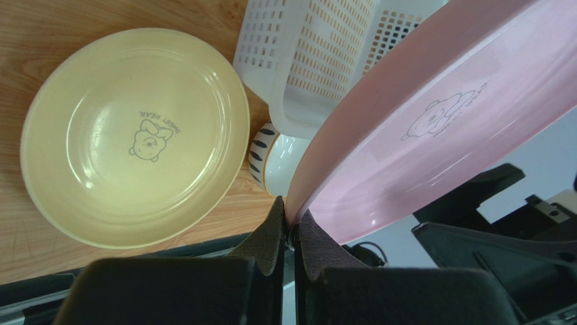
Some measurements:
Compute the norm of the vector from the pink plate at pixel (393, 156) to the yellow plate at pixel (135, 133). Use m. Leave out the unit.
0.220

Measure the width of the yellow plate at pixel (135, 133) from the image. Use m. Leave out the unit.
0.189

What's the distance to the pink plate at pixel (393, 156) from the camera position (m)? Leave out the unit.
0.181

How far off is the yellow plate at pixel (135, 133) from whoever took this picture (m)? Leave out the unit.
0.261

